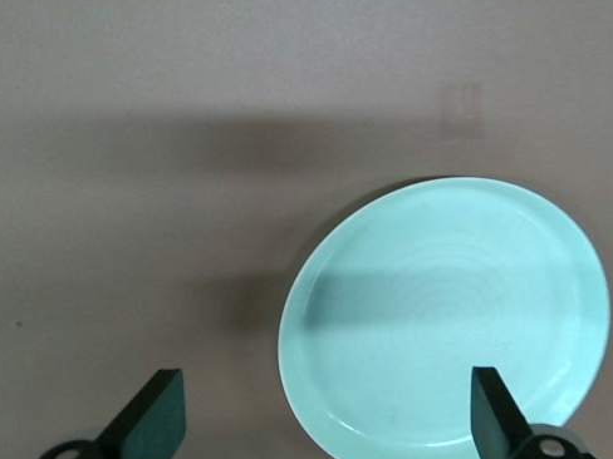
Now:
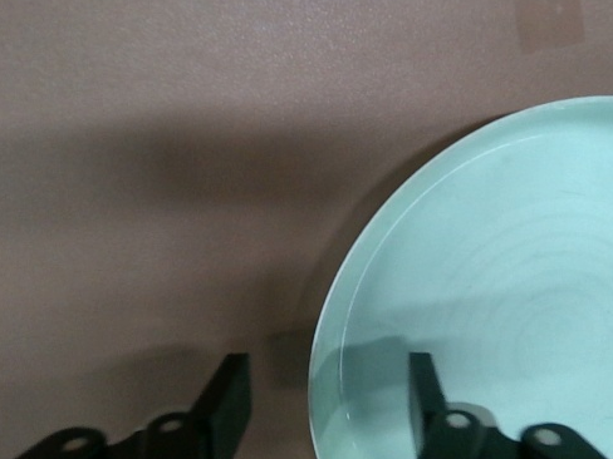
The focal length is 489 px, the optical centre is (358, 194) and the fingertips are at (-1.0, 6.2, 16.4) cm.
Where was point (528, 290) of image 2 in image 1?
[429, 287]
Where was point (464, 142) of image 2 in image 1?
[395, 192]
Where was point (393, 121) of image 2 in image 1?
[355, 172]
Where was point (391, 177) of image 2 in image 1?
[349, 206]
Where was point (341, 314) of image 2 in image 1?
[313, 272]
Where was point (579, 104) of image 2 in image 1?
[474, 180]
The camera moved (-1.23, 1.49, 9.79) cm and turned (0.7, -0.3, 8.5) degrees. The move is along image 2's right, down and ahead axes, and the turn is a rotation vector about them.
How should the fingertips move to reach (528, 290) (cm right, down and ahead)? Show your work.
Match in image 1: (429, 287)
Lens distortion: small
With the camera's turn undone = (429, 287) rotated by (-0.7, 0.3, -8.5) degrees = (445, 282)
Shift in x = 445 - 528 = -83 px
Pixels from centre = 445 - 358 = 87 px
Depth = (focal length × move right - pixels from centre × move ahead) / shift = (489 × (-1.23) - 87 × 9.79) / (-83) = (-601.47 - 851.73) / (-83) = -1453.2 / (-83) = 17.5 cm
Right of the camera = (x - centre x) × depth / focal length = (528 - 358) × 17.5 / 489 = 6.1 cm
Down from the camera = (y - centre y) × depth / focal length = (290 - 194) × 17.5 / 489 = 3.4 cm
Offset = (right, down, depth) - fingertips = (6.1, 3.4, 17.5) - (-1.0, 6.2, 16.4) = (7.1, -2.8, 1.1) cm
Between the fingers? no
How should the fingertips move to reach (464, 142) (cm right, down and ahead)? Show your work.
Match in image 1: (395, 192)
Lens distortion: small
With the camera's turn undone = (395, 192) rotated by (-0.7, 0.3, -8.5) degrees = (397, 192)
Shift in x = 397 - 464 = -67 px
Pixels from centre = 397 - 358 = 39 px
Depth = (focal length × move right - pixels from centre × move ahead) / shift = (489 × (-1.23) - 39 × 9.79) / (-67) = (-601.47 - 381.81) / (-67) = -983.28 / (-67) = 14.7 cm
Right of the camera = (x - centre x) × depth / focal length = (464 - 358) × 14.7 / 489 = 3.2 cm
Down from the camera = (y - centre y) × depth / focal length = (142 - 194) × 14.7 / 489 = -1.6 cm
Offset = (right, down, depth) - fingertips = (3.2, -1.6, 14.7) - (-1.0, 6.2, 16.4) = (4.2, -7.8, -1.7) cm
Between the fingers? no
